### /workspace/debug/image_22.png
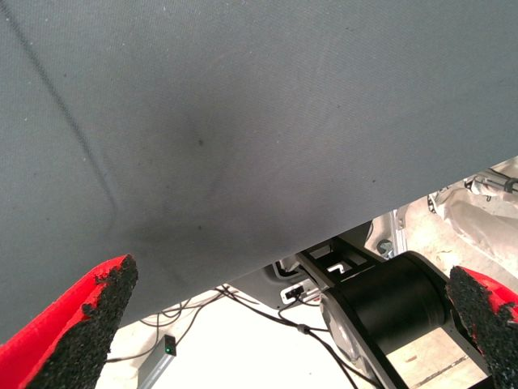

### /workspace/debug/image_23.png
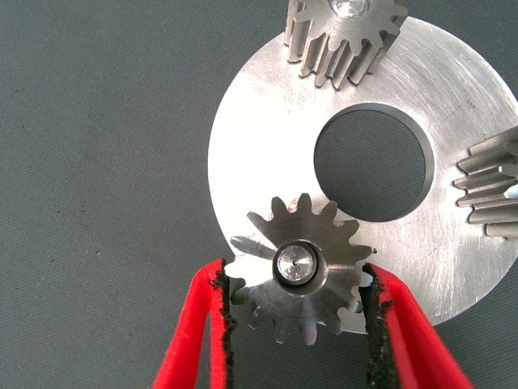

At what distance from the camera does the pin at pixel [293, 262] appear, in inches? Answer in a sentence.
The pin at pixel [293, 262] lies at roughly 3.5 inches from the camera.
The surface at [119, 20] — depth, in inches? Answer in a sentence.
In this image, the depth of the surface at [119, 20] is roughly 5.6 inches.
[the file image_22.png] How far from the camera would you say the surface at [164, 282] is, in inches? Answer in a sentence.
The picture puts the surface at [164, 282] at a depth of 6.8 inches.
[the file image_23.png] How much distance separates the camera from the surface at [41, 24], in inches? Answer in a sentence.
Seen from the camera, the surface at [41, 24] lies at a depth of 5.6 inches.
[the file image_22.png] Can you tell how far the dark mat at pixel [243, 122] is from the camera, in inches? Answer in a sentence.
The picture puts the dark mat at pixel [243, 122] at a depth of 6.0 inches.
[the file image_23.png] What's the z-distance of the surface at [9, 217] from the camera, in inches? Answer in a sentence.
Relative to the camera, the surface at [9, 217] sits at a depth of 5.1 inches.
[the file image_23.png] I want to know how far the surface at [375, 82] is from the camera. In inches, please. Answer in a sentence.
Along the camera's viewing axis, the surface at [375, 82] is 5.3 inches out.
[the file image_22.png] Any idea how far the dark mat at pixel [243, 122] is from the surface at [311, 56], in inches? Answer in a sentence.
Going straight from the dark mat at pixel [243, 122] to the surface at [311, 56] covers 1.8 inches.
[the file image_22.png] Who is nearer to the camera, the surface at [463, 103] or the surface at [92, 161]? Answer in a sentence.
The nearer to the camera, of the surface at [463, 103] and the surface at [92, 161], is the surface at [92, 161].
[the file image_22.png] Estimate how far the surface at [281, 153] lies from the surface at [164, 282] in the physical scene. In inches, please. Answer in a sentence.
A straight line from the surface at [164, 282] to the surface at [281, 153] would be 3.7 inches long.
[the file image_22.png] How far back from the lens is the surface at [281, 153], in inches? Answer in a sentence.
Judging by eye, the surface at [281, 153] is 6.5 inches from the camera.
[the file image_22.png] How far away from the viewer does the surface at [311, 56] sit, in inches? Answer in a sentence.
From the lens, the surface at [311, 56] is about 5.9 inches away.
